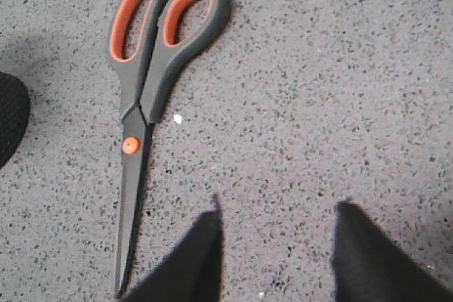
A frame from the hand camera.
<question>Along the direction of approach, how far does the scissors lie ahead of the tips? Use a full sentence.</question>
<answer>Counting only the direction the gripper points, the scissors are ahead of the jaw tips by 0.179 metres.</answer>
<question>Left of the end effector or right of it, where's the scissors? Use a full sentence.</question>
<answer>The lateral correction needed for the scissors is to the left.</answer>
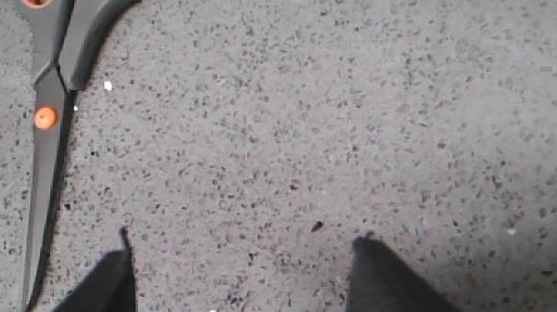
<question>Along the direction of approach, how far does the scissors lie ahead of the tips? Use a full sentence.</question>
<answer>Counting only the direction the gripper points, the scissors are ahead of the jaw tips by 0.178 metres.</answer>
<question>Left of the end effector or right of it, where's the scissors? Use a full sentence.</question>
<answer>The lateral correction needed for the scissors is to the left.</answer>
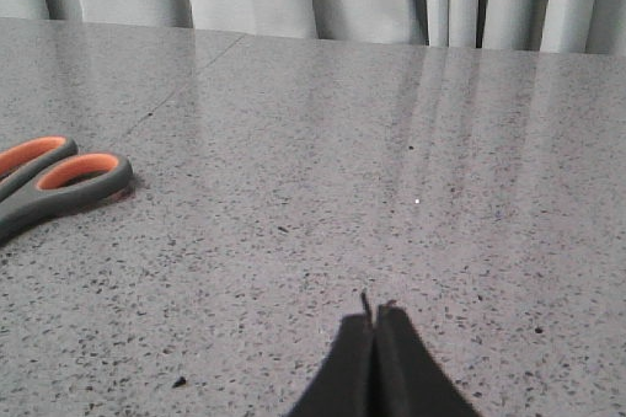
<question>Along the direction of approach, how far does the scissors near x=37, y=180 lie ahead of the tips? Use a full sentence.</question>
<answer>Counting only the direction the gripper points, the scissors near x=37, y=180 are ahead of the jaw tips by 0.186 metres.</answer>
<question>Left of the end effector or right of it, where's the scissors near x=37, y=180? Use a full sentence.</question>
<answer>The lateral correction needed for the scissors near x=37, y=180 is to the left.</answer>
